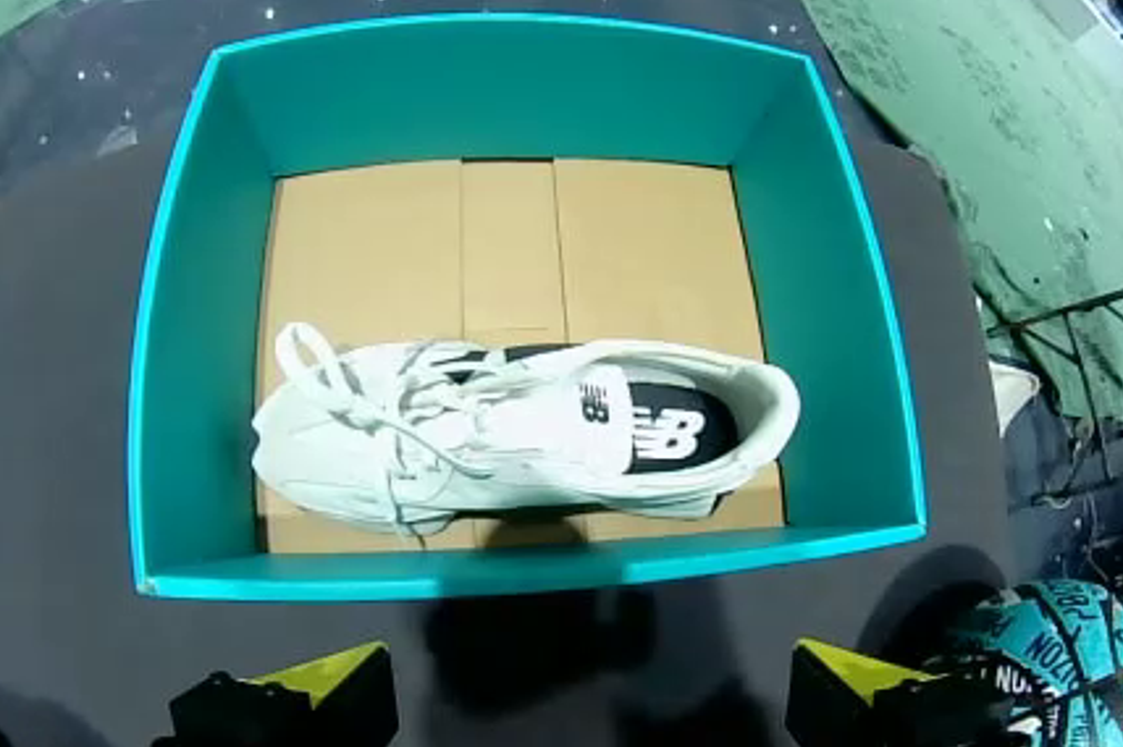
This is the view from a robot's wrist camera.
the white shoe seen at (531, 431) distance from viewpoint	24.5 cm.
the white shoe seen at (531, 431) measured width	7.5 cm.
